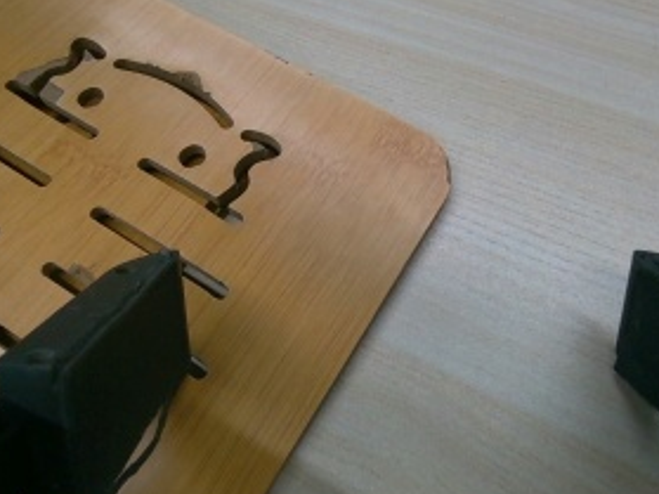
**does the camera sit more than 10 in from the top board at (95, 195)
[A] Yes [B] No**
[B] No

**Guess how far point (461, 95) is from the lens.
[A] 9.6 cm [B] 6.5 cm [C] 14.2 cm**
[C] 14.2 cm

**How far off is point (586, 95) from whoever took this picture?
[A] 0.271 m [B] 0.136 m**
[B] 0.136 m

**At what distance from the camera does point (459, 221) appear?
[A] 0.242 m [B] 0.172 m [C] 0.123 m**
[C] 0.123 m

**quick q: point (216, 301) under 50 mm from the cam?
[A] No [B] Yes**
[A] No

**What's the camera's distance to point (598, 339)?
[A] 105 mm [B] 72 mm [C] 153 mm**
[A] 105 mm

